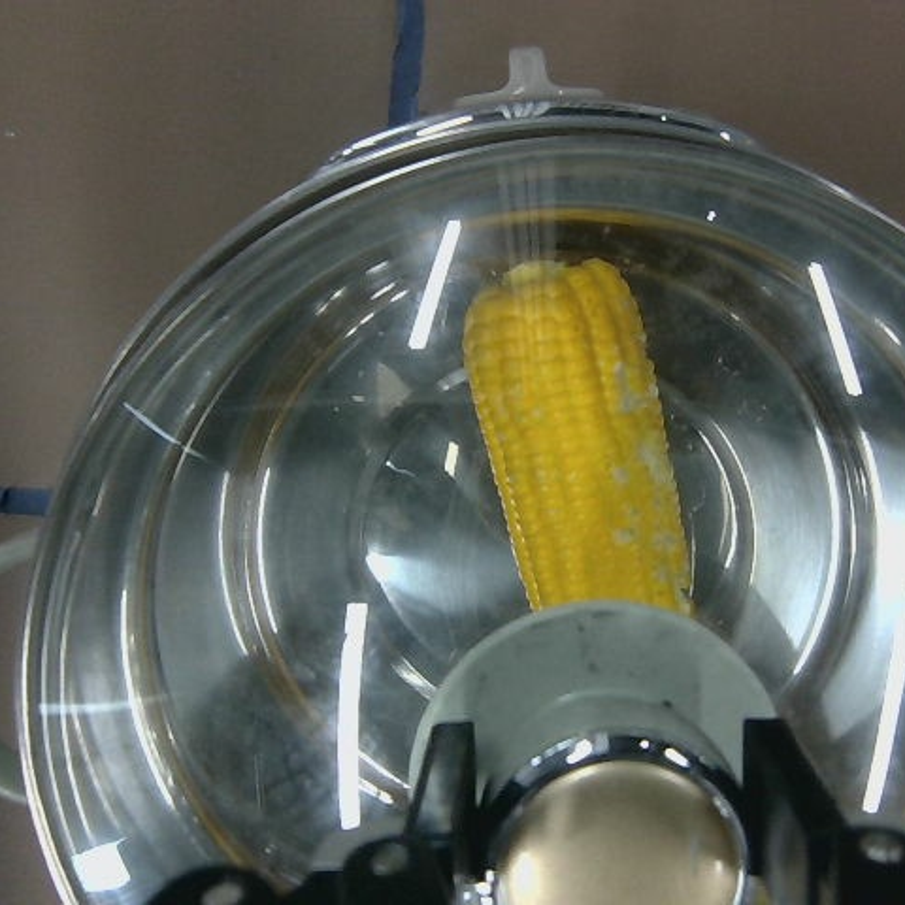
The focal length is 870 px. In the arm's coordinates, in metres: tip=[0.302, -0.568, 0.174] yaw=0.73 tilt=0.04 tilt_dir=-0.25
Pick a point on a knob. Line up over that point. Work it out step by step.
Knob: pixel (617, 841)
Where the gripper would land: (609, 774)
Offset right in the image ≈ -0.001 m
Offset up in the image ≈ 0.002 m
Image right, in the arm's axes = (cos(yaw), sin(yaw)) = (cos(0.73), sin(0.73)) = (0.745, 0.667)
Image up, in the arm's axes = (-sin(yaw), cos(yaw)) = (-0.667, 0.745)
Move = offset right × image right + offset up × image up = -0.001 × (0.745, 0.667) + 0.002 × (-0.667, 0.745) = (-0.002, 0.001) m
Target = tip + move = (0.302, -0.568) + (-0.002, 0.001) = (0.300, -0.567) m
Distance to move = √((-0.002)² + 0.001²) = 0.002 m
Lined up already (within 0.02 m)? 0.002 < 0.02, so yes
